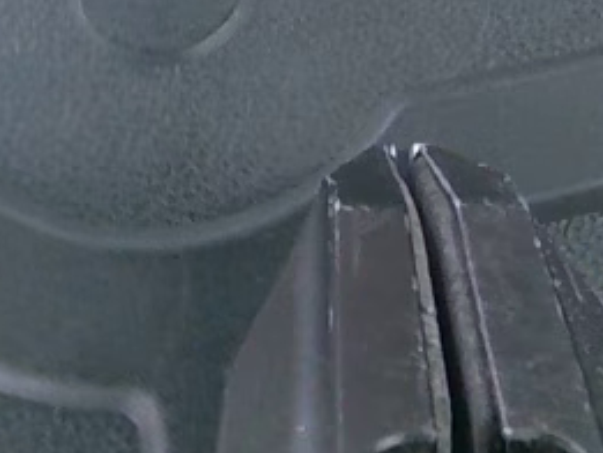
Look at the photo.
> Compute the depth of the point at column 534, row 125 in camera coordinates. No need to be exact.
about 113 millimetres
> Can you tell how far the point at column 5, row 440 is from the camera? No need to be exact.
about 107 millimetres
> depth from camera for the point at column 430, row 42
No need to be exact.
about 117 millimetres
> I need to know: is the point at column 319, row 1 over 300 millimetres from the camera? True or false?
false
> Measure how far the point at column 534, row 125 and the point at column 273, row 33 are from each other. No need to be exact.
about 35 millimetres
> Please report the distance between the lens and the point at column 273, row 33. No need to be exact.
about 119 millimetres
